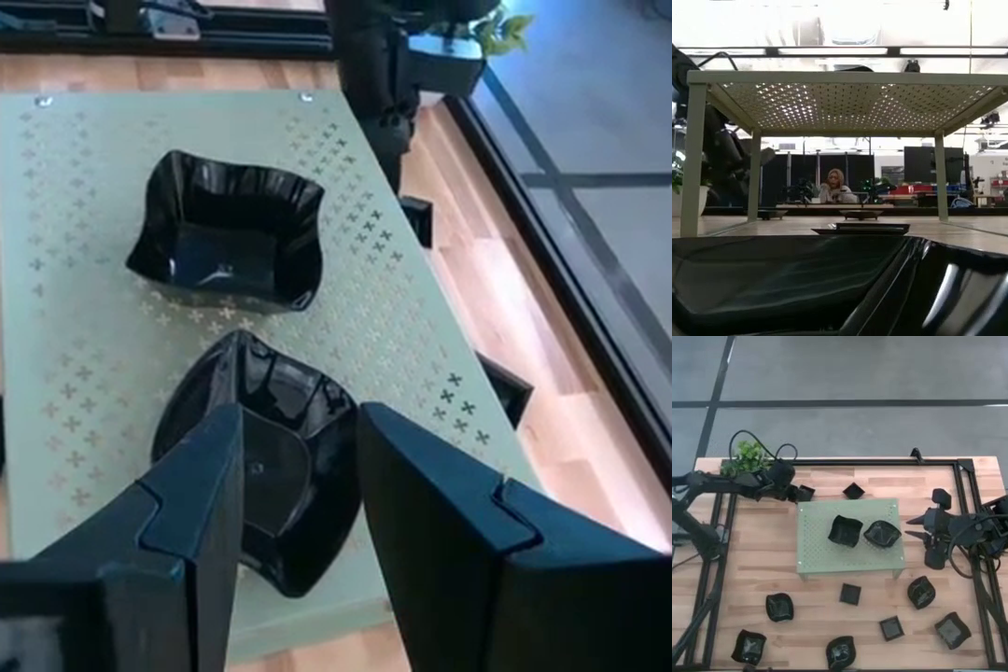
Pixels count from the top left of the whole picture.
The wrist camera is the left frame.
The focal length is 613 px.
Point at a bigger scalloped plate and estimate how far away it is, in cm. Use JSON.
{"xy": [226, 228], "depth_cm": 32.7}
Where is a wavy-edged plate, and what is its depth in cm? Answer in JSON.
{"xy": [264, 457], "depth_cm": 24.4}
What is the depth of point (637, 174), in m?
2.18
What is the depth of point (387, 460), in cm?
9.0
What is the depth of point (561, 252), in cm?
57.4
